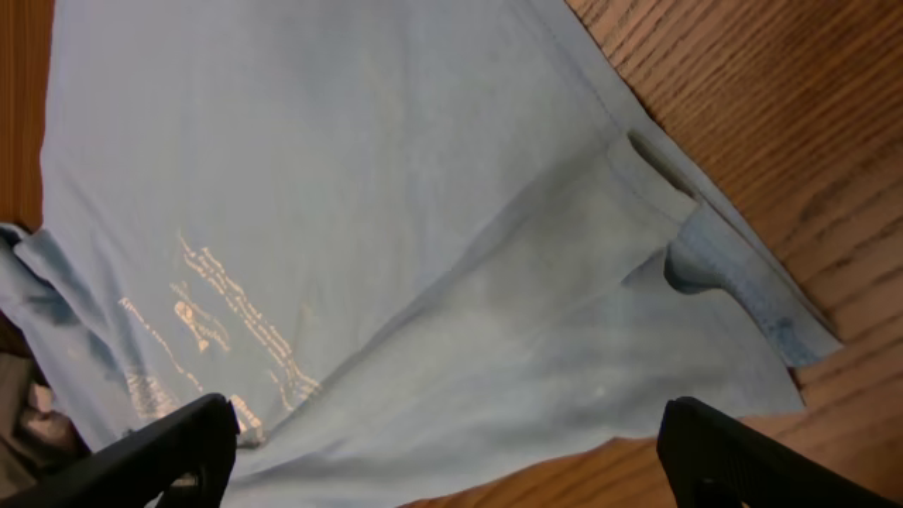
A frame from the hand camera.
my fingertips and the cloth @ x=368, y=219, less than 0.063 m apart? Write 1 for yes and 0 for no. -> 0
